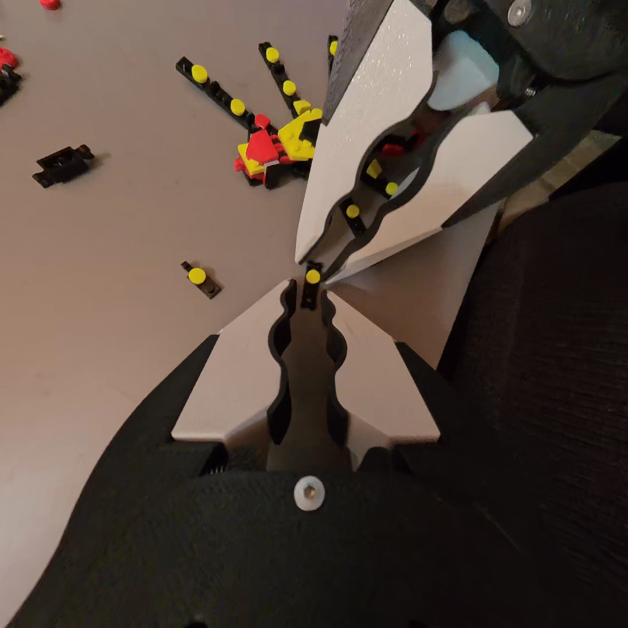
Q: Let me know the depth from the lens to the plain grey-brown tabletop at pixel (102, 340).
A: 12.3 centimeters
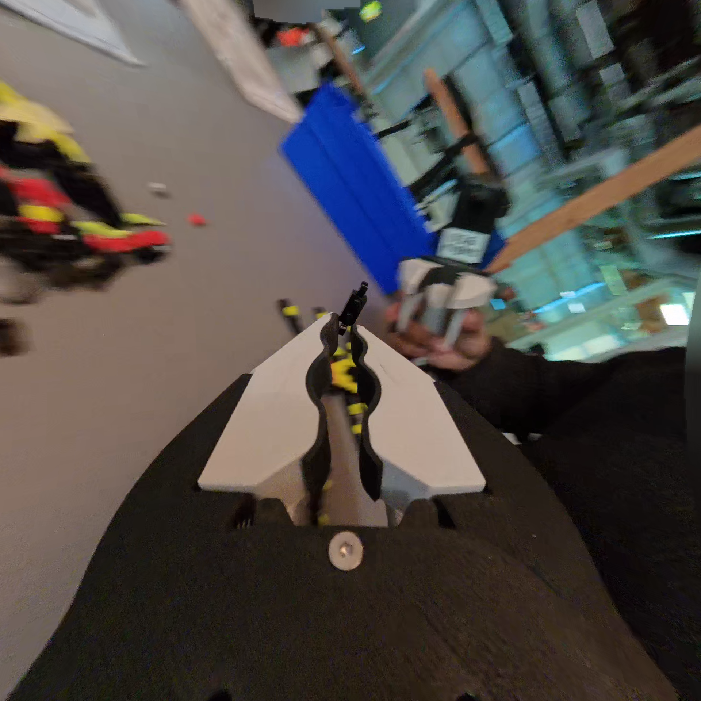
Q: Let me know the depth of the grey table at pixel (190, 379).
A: 15.6 centimeters
